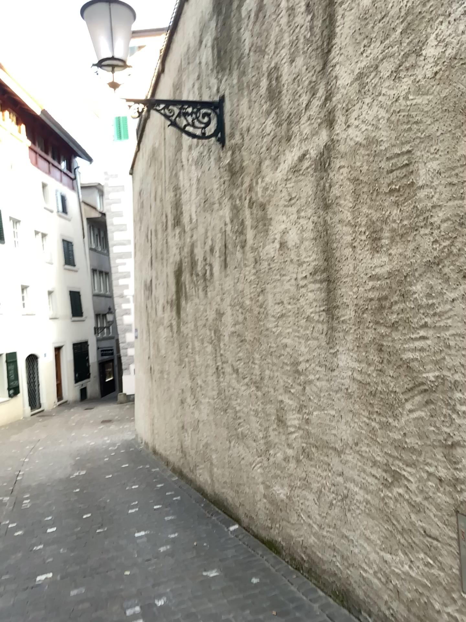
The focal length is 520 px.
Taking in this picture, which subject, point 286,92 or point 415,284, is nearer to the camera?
point 415,284

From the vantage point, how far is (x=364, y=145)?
2375mm

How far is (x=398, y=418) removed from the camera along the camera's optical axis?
2184 millimetres

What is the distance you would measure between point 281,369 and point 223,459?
1911 millimetres

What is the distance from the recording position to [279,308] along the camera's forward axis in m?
3.44

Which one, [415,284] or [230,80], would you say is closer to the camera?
[415,284]

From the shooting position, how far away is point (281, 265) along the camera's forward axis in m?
3.36

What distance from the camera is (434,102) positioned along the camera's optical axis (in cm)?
189

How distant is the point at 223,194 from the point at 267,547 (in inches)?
117

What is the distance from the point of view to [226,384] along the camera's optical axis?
4.84 meters

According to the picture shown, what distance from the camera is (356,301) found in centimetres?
247

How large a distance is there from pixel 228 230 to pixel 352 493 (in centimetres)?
261

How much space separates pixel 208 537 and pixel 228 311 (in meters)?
1.93

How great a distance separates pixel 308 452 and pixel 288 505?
57cm

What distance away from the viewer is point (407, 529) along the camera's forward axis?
2.15 meters

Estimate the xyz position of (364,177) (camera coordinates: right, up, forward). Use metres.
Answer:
(0.61, 0.58, 2.38)

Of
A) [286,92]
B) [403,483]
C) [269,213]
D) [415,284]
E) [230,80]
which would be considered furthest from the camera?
[230,80]

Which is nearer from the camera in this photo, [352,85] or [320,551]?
[352,85]

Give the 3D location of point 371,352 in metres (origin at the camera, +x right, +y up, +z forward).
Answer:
(0.64, -0.22, 2.37)

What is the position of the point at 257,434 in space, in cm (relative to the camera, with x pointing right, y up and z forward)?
(20, -101, 400)

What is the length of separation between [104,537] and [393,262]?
12.7 feet

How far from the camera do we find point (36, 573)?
4.02 meters

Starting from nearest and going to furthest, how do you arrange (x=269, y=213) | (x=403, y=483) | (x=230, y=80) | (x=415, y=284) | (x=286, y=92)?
(x=415, y=284), (x=403, y=483), (x=286, y=92), (x=269, y=213), (x=230, y=80)
